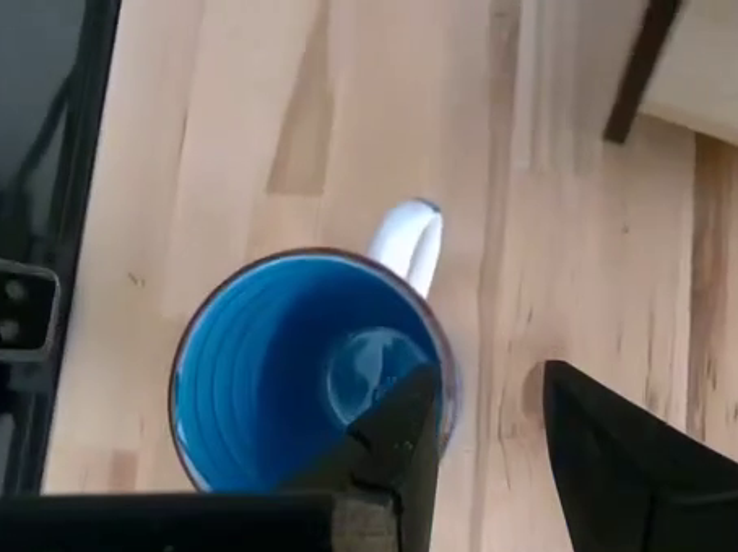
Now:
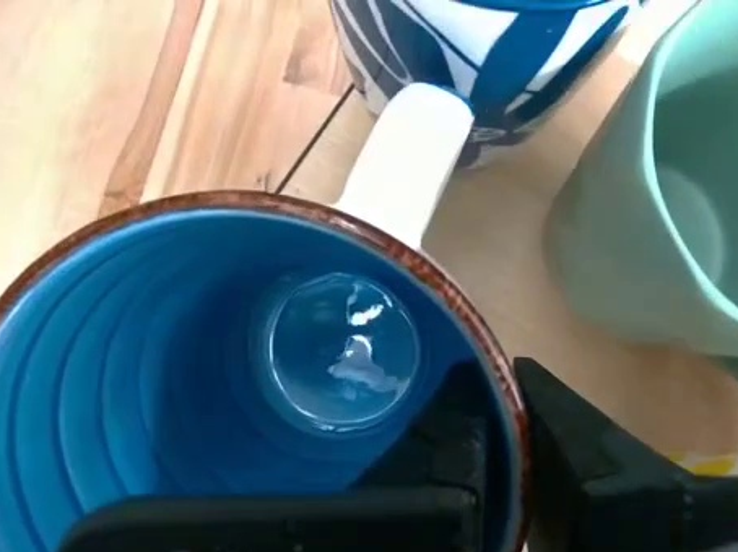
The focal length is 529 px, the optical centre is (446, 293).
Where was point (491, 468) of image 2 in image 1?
on the gripper
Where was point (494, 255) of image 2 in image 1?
out of view
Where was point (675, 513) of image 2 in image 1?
on the gripper
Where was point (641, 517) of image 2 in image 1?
on the gripper
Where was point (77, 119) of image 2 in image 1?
out of view
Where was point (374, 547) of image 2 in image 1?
on the gripper
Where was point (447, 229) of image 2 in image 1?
out of view
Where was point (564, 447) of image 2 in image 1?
on the gripper
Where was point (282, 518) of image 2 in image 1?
on the gripper
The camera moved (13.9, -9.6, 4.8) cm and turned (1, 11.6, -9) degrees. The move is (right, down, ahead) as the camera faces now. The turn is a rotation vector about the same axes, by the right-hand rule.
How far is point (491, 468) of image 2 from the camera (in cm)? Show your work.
Match in image 1: it moves with the camera, so can't triangulate
Depth by eye ≈ 8.1 cm
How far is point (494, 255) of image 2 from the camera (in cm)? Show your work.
Match in image 1: out of view, so can't triangulate
Depth by eye ≈ 19.7 cm
